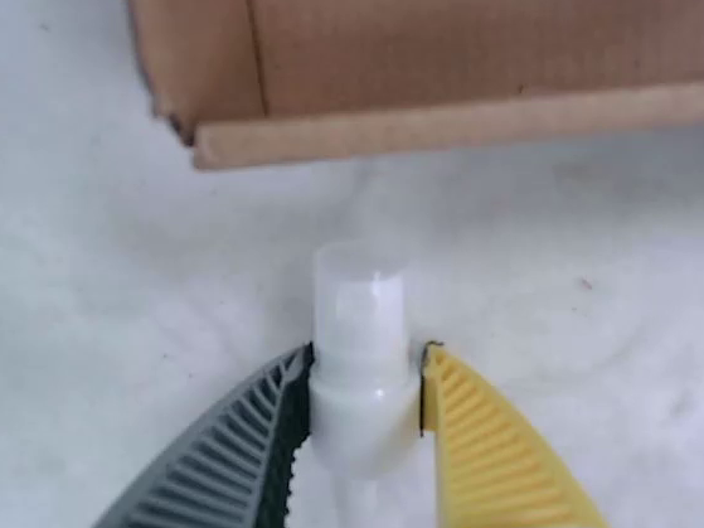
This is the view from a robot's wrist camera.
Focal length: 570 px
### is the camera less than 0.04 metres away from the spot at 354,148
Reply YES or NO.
NO

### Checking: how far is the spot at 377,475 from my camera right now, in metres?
about 0.117 metres

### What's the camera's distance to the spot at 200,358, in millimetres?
about 133 millimetres

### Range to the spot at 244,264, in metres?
about 0.129 metres

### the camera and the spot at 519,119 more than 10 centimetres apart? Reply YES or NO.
NO

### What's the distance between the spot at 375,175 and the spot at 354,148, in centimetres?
about 6.2 centimetres

